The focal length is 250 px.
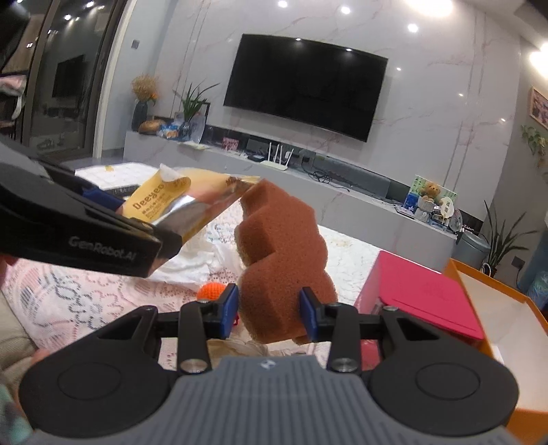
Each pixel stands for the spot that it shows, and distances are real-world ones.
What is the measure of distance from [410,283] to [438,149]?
71.87 inches

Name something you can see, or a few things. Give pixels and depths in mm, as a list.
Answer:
- orange crocheted ball (211, 291): 249 mm
- brown sponge (281, 264): 126 mm

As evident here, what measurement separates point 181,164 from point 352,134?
4.586ft

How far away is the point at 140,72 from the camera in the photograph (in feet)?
6.758

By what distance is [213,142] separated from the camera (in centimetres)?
216.1

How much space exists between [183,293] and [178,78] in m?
2.480

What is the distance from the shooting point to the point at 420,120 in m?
1.501

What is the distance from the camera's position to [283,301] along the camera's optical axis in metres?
0.116

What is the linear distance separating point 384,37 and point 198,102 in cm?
163.7

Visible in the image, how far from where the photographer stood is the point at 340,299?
1.186 feet

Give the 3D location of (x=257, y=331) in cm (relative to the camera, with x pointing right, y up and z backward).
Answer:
(-0.7, -4.7, -11.5)

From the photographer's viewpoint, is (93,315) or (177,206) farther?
(93,315)

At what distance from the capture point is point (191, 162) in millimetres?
2002

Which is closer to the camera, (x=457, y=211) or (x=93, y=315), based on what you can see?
(x=93, y=315)

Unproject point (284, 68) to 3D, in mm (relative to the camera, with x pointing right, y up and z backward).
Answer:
(102, 1222, -1648)

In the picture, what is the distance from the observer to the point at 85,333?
0.612 feet

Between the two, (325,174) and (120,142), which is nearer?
(325,174)

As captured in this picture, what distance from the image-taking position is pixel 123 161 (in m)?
2.215
